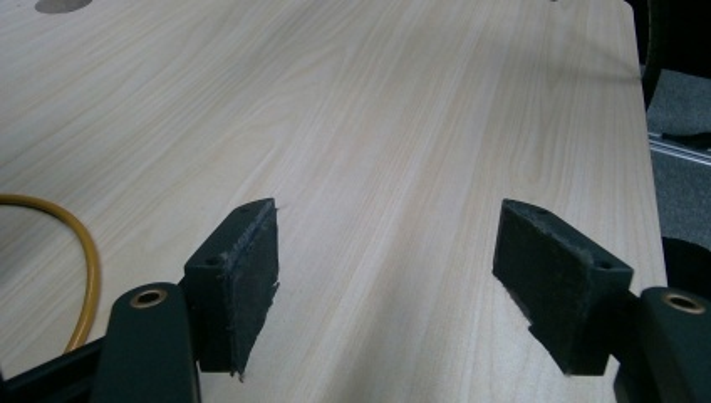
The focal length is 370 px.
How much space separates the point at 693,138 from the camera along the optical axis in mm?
1157

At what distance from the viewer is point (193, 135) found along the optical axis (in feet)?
0.782

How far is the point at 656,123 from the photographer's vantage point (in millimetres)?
1246

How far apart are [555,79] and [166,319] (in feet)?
1.042

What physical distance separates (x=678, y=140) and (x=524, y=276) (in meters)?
1.497

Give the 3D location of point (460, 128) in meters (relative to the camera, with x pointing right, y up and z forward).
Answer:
(0.071, 0.050, 0.248)

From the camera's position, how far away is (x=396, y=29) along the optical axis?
32.8 centimetres

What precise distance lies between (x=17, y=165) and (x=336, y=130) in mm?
195

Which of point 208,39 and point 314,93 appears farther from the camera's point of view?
point 208,39

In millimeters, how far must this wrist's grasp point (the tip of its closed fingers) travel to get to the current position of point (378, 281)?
72

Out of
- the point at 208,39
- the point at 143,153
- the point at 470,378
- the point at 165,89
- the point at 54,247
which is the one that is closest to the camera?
the point at 470,378

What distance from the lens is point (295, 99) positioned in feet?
0.862

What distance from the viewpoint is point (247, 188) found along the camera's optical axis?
0.212 metres

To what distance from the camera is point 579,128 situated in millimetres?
252

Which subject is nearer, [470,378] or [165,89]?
[470,378]

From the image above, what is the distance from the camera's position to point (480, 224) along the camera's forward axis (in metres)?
0.201

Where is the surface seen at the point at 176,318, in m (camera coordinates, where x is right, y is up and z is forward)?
(-0.030, -0.020, 0.061)

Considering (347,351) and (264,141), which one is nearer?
(347,351)

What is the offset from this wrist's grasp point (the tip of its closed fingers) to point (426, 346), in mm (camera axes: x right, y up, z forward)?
(22, -57, 47)

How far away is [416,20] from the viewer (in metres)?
0.338

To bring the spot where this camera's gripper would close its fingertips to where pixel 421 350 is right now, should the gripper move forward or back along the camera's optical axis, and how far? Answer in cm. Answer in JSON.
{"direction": "forward", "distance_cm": 4.6}

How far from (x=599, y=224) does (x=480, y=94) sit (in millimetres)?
124

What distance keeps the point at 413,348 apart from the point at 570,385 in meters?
0.067

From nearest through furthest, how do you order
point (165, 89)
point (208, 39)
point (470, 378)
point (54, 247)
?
point (470, 378)
point (54, 247)
point (165, 89)
point (208, 39)

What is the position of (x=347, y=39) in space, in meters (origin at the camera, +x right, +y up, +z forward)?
(-0.007, 0.141, 0.315)

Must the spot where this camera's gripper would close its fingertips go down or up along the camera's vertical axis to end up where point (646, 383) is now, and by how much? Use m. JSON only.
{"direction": "down", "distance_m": 0.023}

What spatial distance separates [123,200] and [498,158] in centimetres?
22.6
